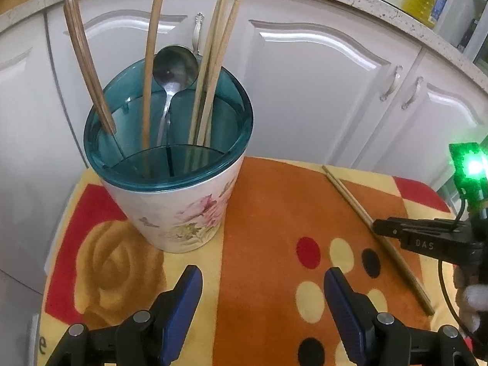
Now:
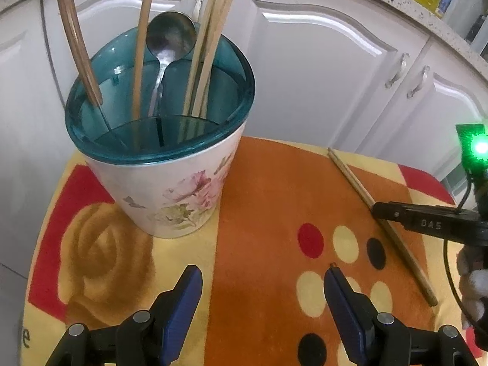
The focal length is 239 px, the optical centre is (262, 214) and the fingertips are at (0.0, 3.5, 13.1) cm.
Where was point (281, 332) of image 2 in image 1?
[282, 337]
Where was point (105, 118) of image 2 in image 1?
[119, 146]
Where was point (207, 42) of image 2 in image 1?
[209, 75]
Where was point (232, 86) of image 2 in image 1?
[232, 114]
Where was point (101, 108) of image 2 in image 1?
[114, 136]
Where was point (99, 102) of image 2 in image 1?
[112, 131]
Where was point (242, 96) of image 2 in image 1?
[242, 127]
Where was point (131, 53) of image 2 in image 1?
[139, 84]
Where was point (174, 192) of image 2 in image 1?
[184, 214]
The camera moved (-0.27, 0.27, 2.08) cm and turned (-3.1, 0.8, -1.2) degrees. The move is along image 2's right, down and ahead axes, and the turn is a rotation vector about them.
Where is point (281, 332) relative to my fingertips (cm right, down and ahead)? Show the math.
In image 1: (282, 337)
Lens distortion: too large to triangulate
Depth by eye ≈ 17.9 cm
Right of the camera ≈ 1.6 cm
Down from the camera ≈ 9.7 cm
Offset = (right, down, depth) − fingertips = (1.6, 9.7, 17.9) − (0.0, 3.5, 13.1) = (1.6, 6.2, 4.8) cm
If I closed now, would that point be between the fingertips? no
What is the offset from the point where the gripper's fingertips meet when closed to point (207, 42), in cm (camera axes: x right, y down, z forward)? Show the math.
In image 1: (209, 75)
Lens distortion: too large to triangulate
Depth by eye ≈ 13.3 cm
Right of the camera ≈ -3.9 cm
Down from the camera ≈ -12.1 cm
Offset = (right, down, depth) − fingertips = (-3.9, -12.1, 13.3) − (0.0, 3.5, 13.1) = (-3.9, -15.6, 0.2) cm
If I closed now, would that point be between the fingertips? no
